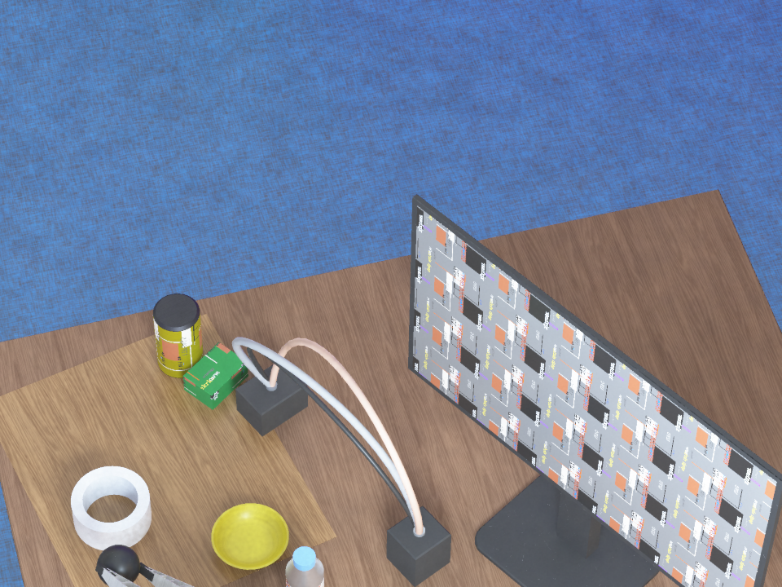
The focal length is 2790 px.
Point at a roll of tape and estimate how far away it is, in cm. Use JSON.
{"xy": [102, 487], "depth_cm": 386.0}
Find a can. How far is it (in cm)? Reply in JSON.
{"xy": [177, 333], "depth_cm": 390.7}
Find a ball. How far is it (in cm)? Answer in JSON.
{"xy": [120, 562], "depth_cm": 360.9}
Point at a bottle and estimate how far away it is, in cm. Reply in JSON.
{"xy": [305, 569], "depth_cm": 368.4}
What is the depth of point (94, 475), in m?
3.841
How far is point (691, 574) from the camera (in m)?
3.593
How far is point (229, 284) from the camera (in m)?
5.124
